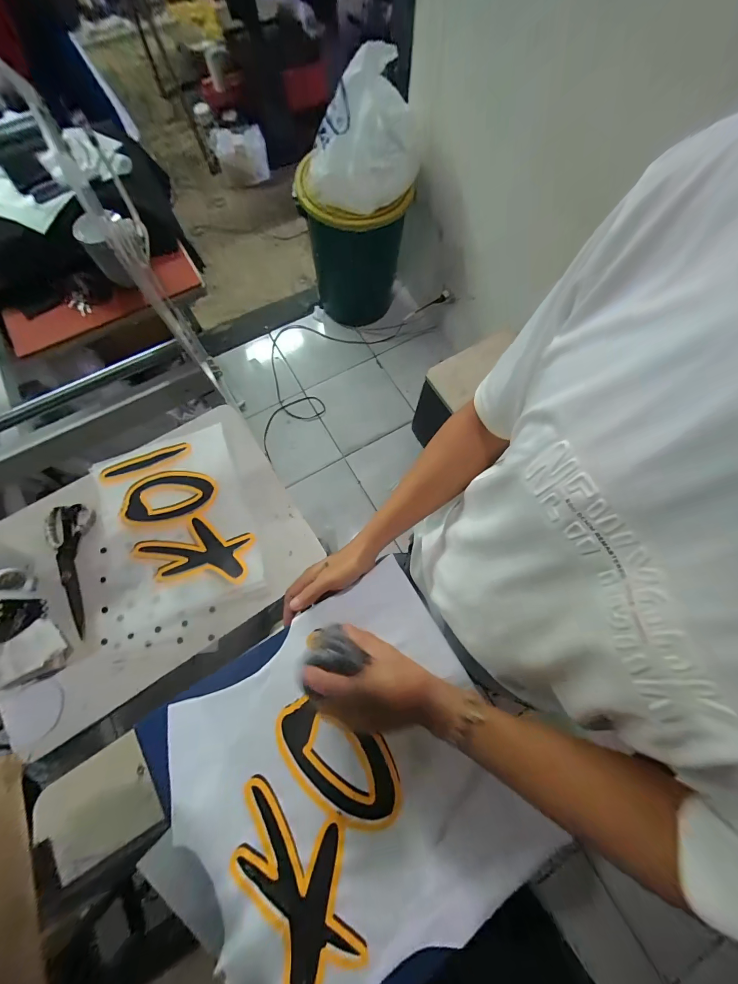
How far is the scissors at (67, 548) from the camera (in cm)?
58.7
